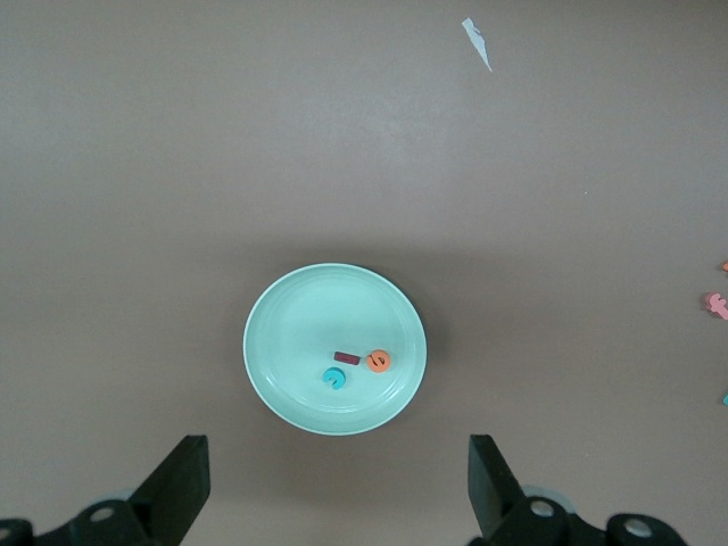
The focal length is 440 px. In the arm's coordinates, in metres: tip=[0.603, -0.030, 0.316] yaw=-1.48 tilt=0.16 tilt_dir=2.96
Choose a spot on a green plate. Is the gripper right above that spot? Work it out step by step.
Green plate: at (322, 309)
Where the gripper would land: (371, 262)
Gap right in the image ~ -0.054 m
Gap up in the image ~ -0.051 m
Image right, in the arm's axes = (cos(yaw), sin(yaw)) = (cos(-1.48), sin(-1.48)) = (0.091, -0.996)
Image up, in the arm's axes = (-sin(yaw), cos(yaw)) = (0.996, 0.091)
Move = gap right * image right + gap up * image up = -0.054 * (0.091, -0.996) + (-0.051) * (0.996, 0.091) = (-0.056, 0.049) m
Goal = tip + move = (0.603, -0.030) + (-0.056, 0.049) = (0.547, 0.019) m
Distance to move = sqrt((-0.056)**2 + 0.049**2) = 0.074 m
Lined up (within 0.02 m)? 0.074 >= 0.02, so no
